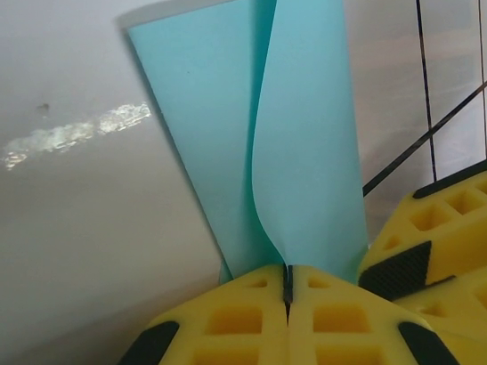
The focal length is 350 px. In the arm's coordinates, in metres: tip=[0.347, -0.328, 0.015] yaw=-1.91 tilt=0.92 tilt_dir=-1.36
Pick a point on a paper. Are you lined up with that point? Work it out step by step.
Paper: at (247, 74)
Spot straight below the gripper: (271, 276)
Gap right in the image ≈ -0.011 m
Gap up in the image ≈ 0.055 m
Image right, in the arm's axes = (cos(yaw), sin(yaw)) = (cos(-1.91), sin(-1.91)) = (-0.333, -0.943)
Image up, in the arm's axes = (-sin(yaw), cos(yaw)) = (0.943, -0.333)
Move = gap right · image right + gap up · image up = -0.011 · (-0.333, -0.943) + 0.055 · (0.943, -0.333) = (0.056, -0.008) m
New position = tip + move = (0.347, -0.328) + (0.056, -0.008) = (0.403, -0.336) m
Length of the move = √(0.056² + (-0.008)²) = 0.057 m
Lined up (within 0.02 m)? 0.057 ≥ 0.02, so no
